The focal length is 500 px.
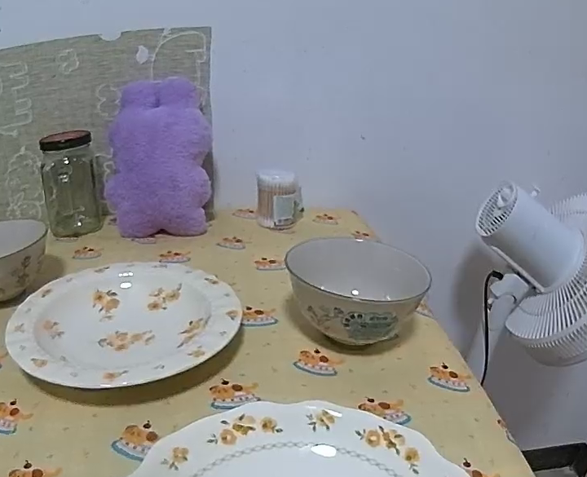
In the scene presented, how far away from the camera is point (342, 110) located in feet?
2.459

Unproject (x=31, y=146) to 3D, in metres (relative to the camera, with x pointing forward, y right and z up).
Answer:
(0.679, -0.381, 0.158)

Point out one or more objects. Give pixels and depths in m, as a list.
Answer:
- large flowered plate [125,323]: 0.443 m
- white fan [573,280]: 0.658 m

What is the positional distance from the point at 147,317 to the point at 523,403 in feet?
3.270

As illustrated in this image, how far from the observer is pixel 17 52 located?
24.56 inches

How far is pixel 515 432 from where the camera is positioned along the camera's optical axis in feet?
3.699

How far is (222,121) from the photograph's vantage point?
72.6 centimetres

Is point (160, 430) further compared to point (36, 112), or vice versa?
point (36, 112)

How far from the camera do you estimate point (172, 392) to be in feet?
1.196

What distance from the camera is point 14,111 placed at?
65.4 centimetres

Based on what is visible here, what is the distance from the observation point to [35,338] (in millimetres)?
372

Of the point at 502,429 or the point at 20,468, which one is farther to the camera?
the point at 502,429

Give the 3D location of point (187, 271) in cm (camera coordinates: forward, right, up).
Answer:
(49.1, -10.5, -3.1)

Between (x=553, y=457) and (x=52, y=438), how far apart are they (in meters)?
1.347

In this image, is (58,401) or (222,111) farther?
(222,111)

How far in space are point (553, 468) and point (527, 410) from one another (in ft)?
1.000

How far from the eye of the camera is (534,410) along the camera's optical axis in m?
1.106

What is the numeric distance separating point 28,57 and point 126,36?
145mm
